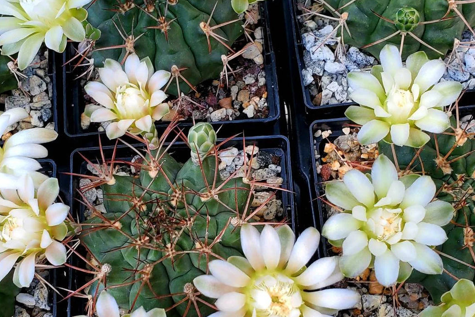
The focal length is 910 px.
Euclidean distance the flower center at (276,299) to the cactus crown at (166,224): 46 mm
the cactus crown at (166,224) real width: 68 mm
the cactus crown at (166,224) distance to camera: 302 mm
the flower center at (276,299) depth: 282 mm
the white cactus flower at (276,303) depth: 282 mm
